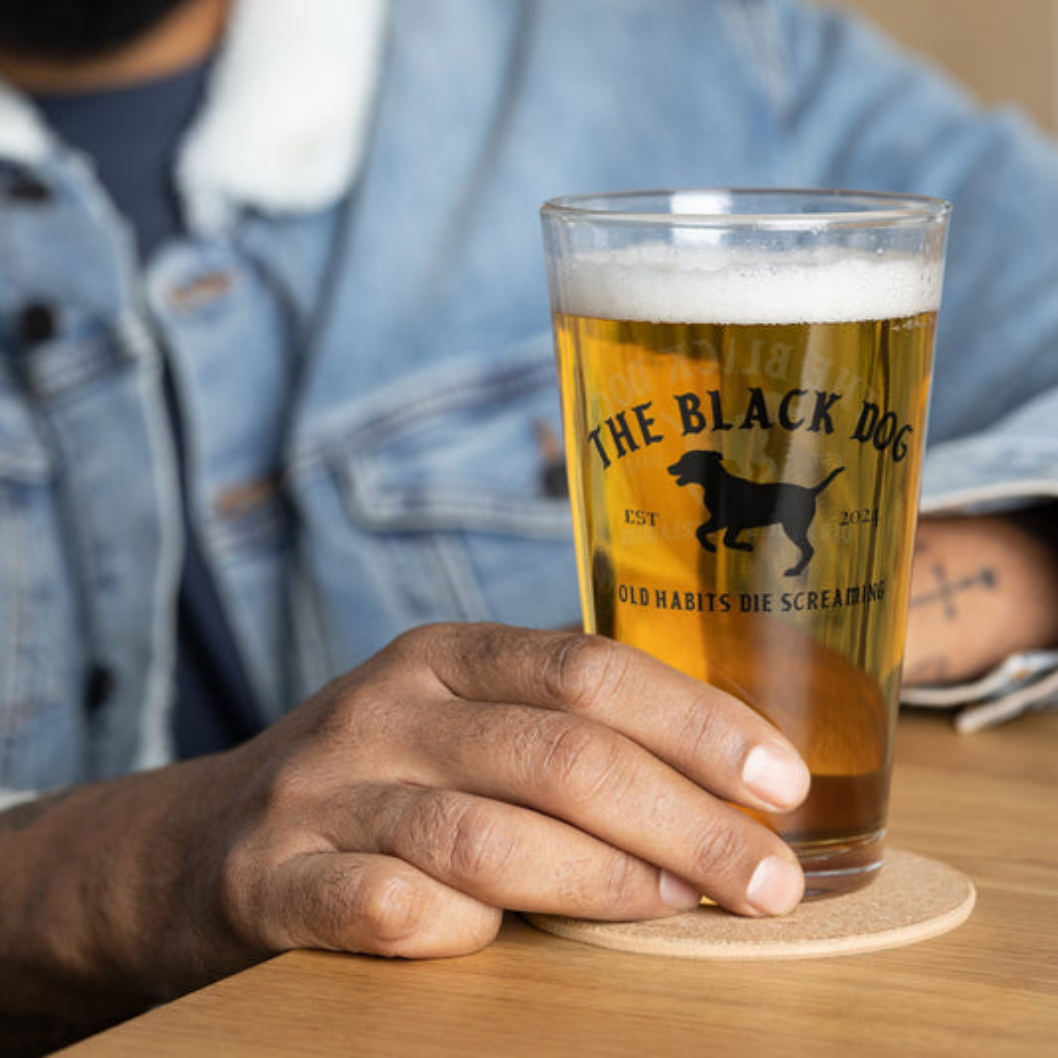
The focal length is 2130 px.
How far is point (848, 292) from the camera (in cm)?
45.2
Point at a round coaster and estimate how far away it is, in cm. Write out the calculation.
Position in the image: (808, 925)
Edge pixels: (530, 922), (975, 898)
Apparent size = sqrt((975 - 530)^2 + (922 - 898)^2) = 446 px
Physical size: about 9.5 cm
Depth = focal length * physical size / apparent size = 2130 * 9.5 / 446 = 45.4 cm
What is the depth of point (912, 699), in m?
0.640
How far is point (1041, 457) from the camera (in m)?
0.669
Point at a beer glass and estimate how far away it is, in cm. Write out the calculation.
Position in the image: (757, 463)
Edge pixels: (709, 195), (834, 892)
Apparent size = sqrt((834 - 709)^2 + (892 - 195)^2) = 708 px
Physical size: about 15.2 cm
Depth = focal length * physical size / apparent size = 2130 * 15.2 / 708 = 45.7 cm
